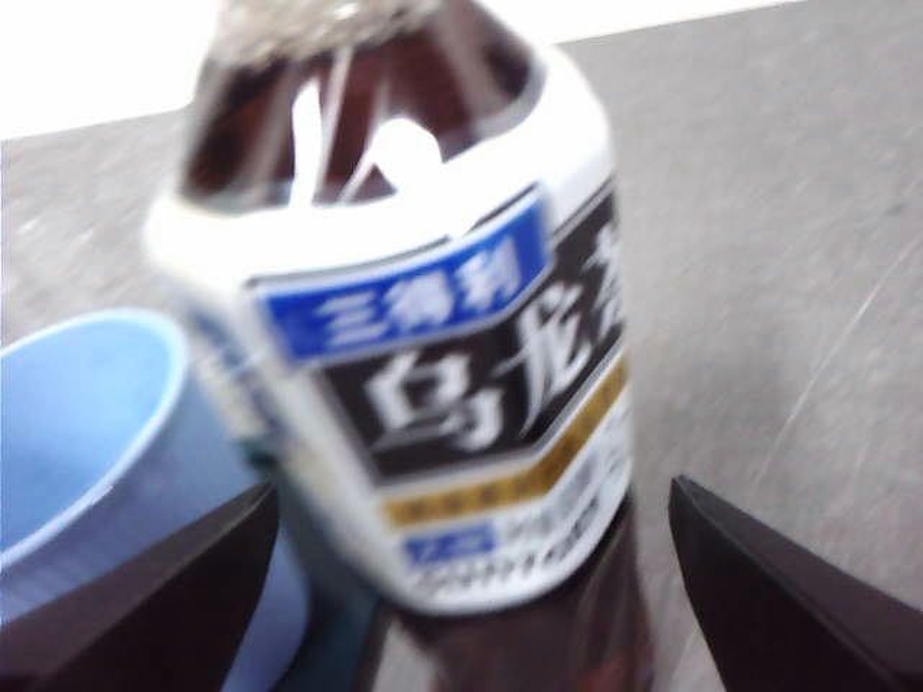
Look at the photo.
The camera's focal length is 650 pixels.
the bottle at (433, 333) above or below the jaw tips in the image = above
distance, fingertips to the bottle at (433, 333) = 59mm
